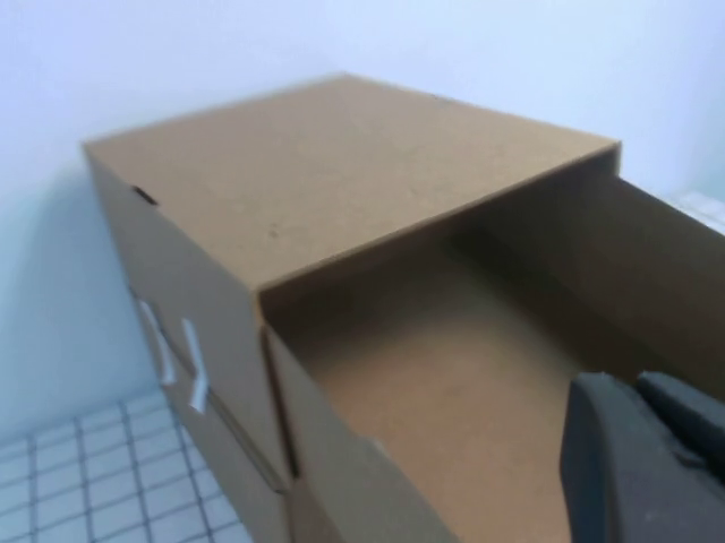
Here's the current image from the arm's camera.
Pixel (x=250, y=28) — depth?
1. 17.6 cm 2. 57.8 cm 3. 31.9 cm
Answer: 2
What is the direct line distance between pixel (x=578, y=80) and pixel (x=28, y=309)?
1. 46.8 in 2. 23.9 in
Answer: 2
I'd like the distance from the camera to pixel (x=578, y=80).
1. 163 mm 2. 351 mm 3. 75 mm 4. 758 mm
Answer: 4
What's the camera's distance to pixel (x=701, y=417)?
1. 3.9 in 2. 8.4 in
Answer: 1
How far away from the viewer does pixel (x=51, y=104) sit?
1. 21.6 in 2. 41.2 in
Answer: 1
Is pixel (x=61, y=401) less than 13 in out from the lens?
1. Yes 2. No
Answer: 2
